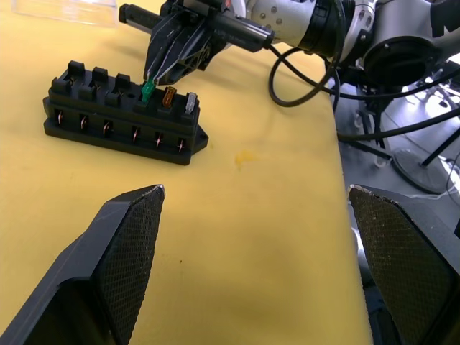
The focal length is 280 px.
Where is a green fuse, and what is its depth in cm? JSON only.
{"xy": [147, 89], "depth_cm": 18.1}
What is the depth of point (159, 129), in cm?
18.5
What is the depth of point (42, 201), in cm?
15.2
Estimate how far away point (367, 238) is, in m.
0.09
